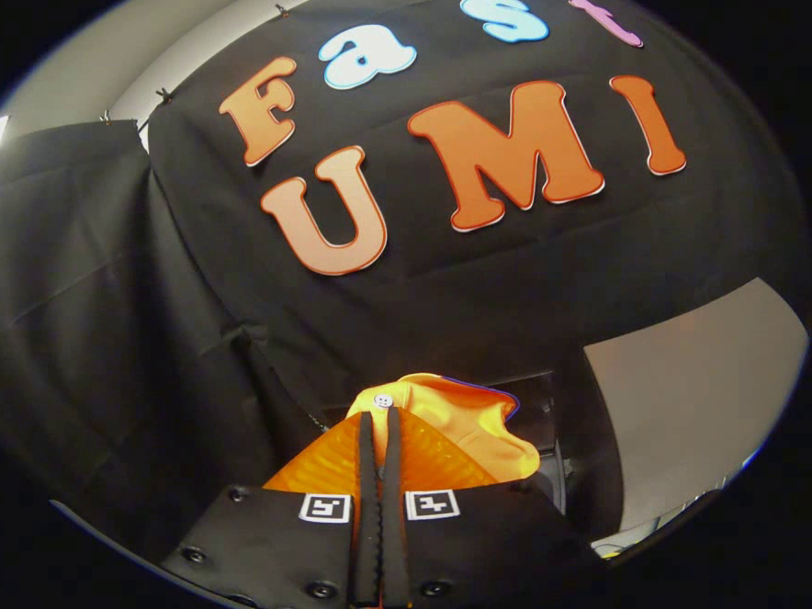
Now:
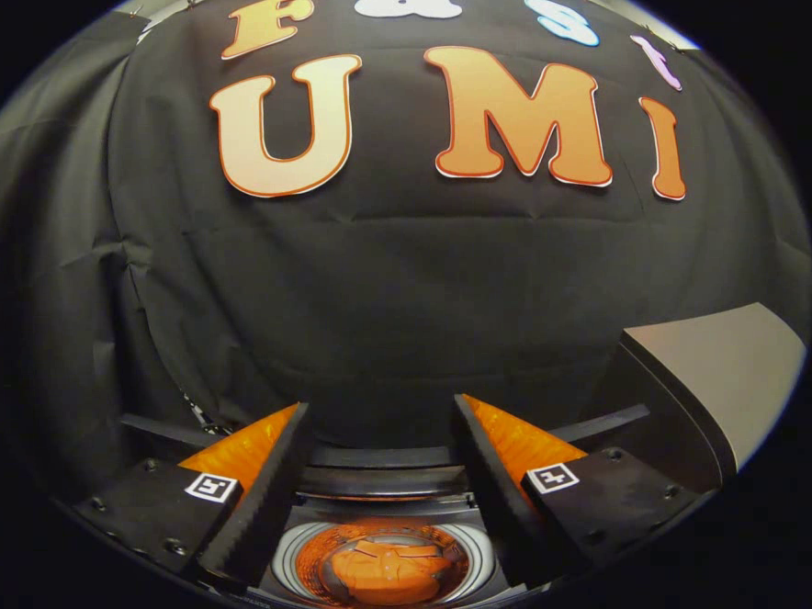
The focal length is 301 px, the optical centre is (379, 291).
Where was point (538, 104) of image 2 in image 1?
[517, 139]
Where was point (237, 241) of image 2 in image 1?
[330, 306]
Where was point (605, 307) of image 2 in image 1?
[633, 291]
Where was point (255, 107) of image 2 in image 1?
[301, 207]
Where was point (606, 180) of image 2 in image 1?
[599, 185]
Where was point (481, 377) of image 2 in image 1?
[537, 373]
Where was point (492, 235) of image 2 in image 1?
[514, 264]
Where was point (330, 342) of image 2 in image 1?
[419, 363]
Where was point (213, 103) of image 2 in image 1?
[264, 207]
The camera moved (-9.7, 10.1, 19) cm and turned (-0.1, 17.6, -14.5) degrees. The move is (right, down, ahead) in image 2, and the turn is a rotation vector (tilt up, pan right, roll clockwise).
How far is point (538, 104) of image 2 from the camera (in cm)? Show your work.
Same point in image 1: (517, 139)
Lens distortion: too large to triangulate
Depth by eye: about 40.7 cm
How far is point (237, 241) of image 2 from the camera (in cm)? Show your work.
Same point in image 1: (330, 306)
Lens distortion: too large to triangulate
Depth by eye: about 58.8 cm
